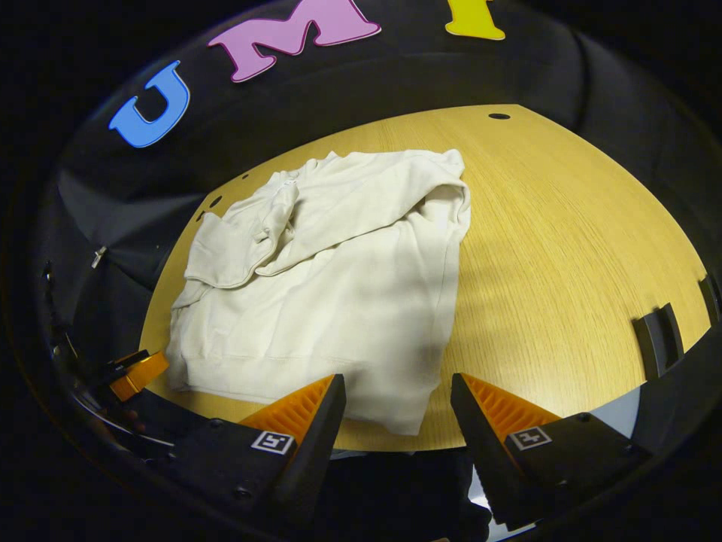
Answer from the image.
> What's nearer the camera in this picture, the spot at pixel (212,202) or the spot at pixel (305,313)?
spot at pixel (305,313)
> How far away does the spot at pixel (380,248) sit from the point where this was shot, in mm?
266
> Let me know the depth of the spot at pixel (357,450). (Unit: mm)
153
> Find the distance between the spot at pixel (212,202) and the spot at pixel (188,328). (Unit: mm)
536
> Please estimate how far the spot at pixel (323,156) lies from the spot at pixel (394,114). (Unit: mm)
259
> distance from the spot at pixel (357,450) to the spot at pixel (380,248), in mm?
234
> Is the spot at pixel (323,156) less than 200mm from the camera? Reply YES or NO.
NO
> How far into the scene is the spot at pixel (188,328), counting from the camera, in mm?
326
